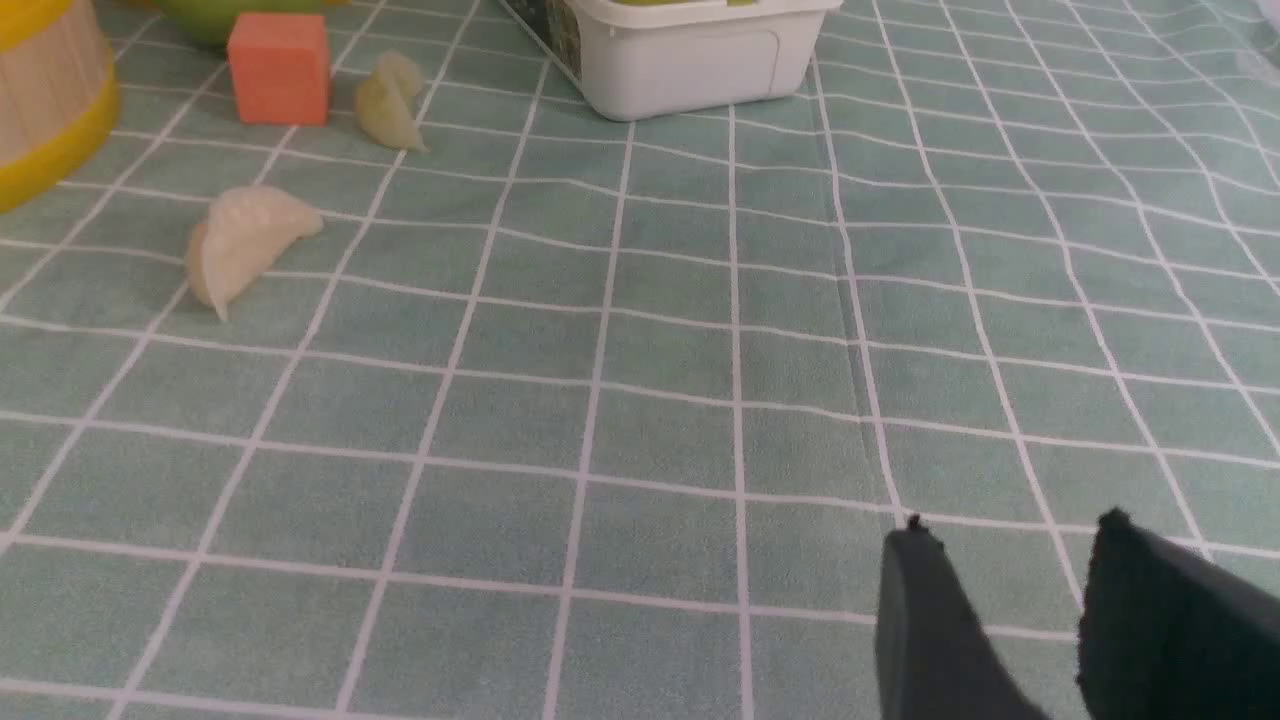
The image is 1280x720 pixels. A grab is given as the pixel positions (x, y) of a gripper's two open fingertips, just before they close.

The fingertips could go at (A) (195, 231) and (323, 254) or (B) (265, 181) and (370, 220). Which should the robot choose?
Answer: A

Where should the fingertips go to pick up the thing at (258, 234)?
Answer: [[144, 260], [288, 299]]

